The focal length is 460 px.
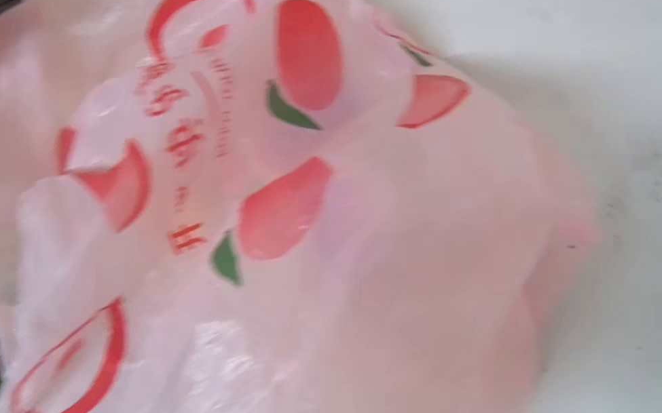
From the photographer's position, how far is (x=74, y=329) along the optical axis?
18.2 centimetres

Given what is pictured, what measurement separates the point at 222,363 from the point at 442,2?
0.842 ft

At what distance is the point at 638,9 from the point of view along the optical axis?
9.57 inches

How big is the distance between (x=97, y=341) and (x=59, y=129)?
105 mm

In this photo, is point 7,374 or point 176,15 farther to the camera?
point 176,15

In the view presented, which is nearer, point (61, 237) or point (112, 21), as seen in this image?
point (61, 237)

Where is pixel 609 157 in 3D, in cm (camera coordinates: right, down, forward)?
(14.2, -2.3, 22.6)

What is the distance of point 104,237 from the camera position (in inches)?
7.46

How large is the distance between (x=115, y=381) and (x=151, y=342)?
1.9 cm

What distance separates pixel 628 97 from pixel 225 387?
233 mm

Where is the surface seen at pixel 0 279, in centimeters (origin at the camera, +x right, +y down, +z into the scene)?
(-13.9, 3.0, 20.1)

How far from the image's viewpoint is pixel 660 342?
0.630ft

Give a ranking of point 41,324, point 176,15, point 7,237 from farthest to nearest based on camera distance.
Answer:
point 176,15 > point 7,237 > point 41,324

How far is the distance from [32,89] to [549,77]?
0.879ft

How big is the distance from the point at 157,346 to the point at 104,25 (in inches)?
6.42

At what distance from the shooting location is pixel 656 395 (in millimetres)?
187

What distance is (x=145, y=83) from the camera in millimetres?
213

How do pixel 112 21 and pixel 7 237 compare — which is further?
pixel 112 21

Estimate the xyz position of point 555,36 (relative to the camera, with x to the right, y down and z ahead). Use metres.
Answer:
(0.130, -0.091, 0.261)

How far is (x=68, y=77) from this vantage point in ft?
0.782

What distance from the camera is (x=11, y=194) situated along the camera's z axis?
0.703ft

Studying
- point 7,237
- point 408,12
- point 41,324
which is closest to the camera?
point 41,324

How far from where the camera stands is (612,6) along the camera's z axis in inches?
9.87
